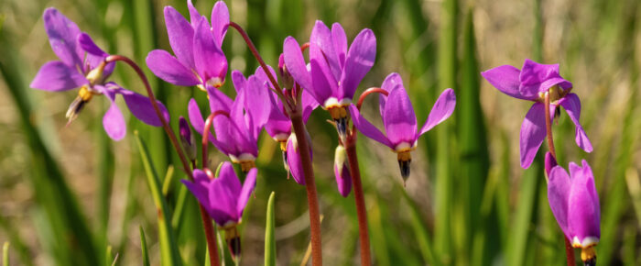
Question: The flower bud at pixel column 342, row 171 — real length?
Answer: 14 millimeters

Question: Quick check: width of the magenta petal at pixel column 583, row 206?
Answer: 7 millimeters

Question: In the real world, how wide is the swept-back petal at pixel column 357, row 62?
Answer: 6 millimeters

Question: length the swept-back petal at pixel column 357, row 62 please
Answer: 18 millimeters

